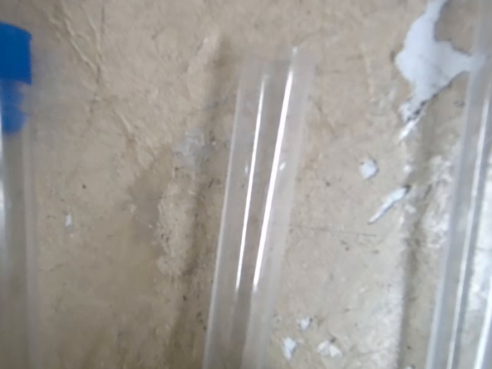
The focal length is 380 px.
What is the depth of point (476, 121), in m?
0.088
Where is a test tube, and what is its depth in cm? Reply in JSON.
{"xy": [273, 83], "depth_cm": 8.8}
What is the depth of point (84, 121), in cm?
9.1
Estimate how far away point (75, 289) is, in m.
0.096
